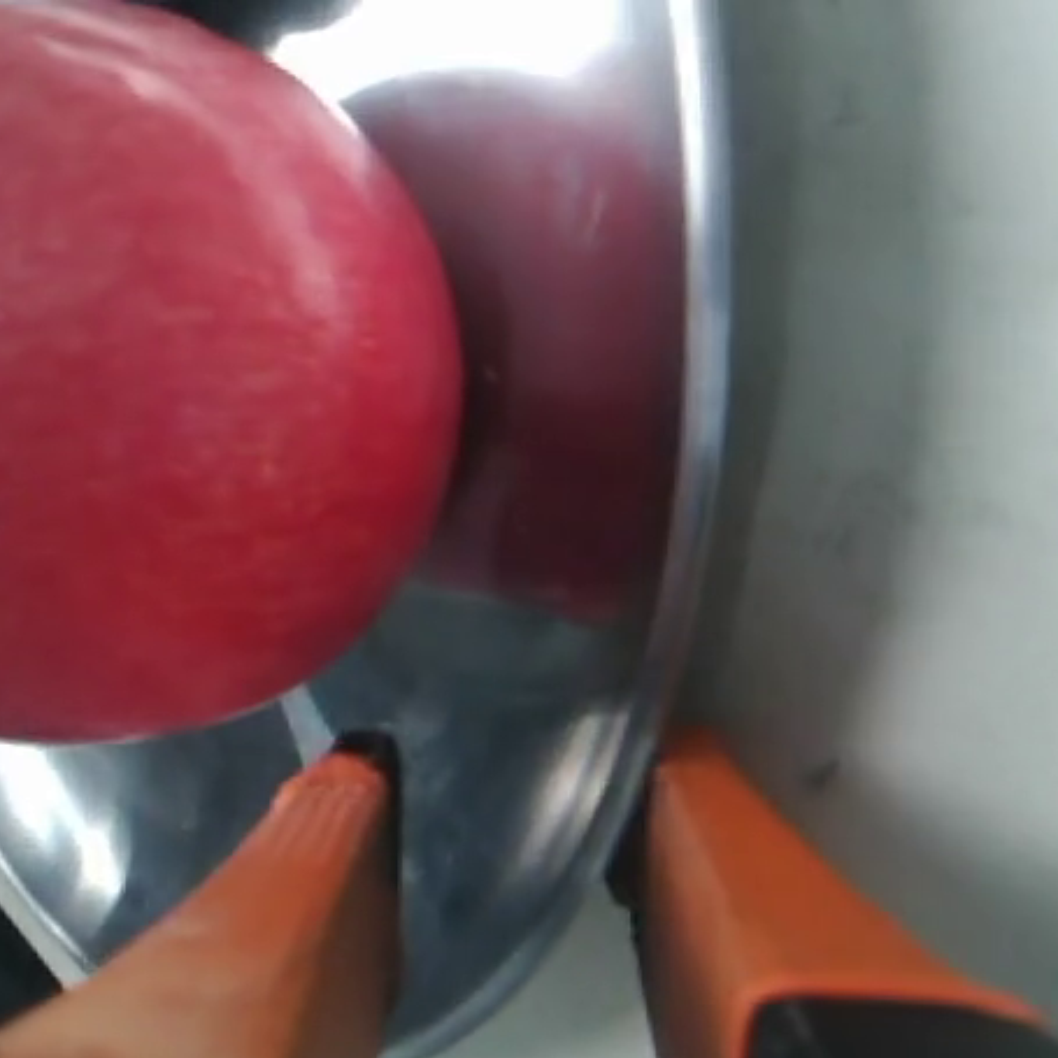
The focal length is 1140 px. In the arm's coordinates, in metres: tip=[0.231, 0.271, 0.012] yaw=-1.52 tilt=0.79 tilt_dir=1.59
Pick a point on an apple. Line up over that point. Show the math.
Apple: pixel (91, 349)
Where the gripper would land: (602, 769)
Error right in the image ≈ -0.022 m
Error up in the image ≈ 0.050 m
Image right, in the arm's axes = (cos(yaw), sin(yaw)) = (cos(-1.52), sin(-1.52)) = (0.051, -0.999)
Image up, in the arm's axes = (-sin(yaw), cos(yaw)) = (0.999, 0.051)
Move = error right × image right + error up × image up = -0.022 × (0.051, -0.999) + 0.050 × (0.999, 0.051) = (0.049, 0.025) m
Target = tip + move = (0.231, 0.271) + (0.049, 0.025) = (0.280, 0.296) m
Length of the move = √(0.049² + 0.025²) = 0.055 m
Lined up before moving (within 0.02 m)? 0.055 ≥ 0.02, so no
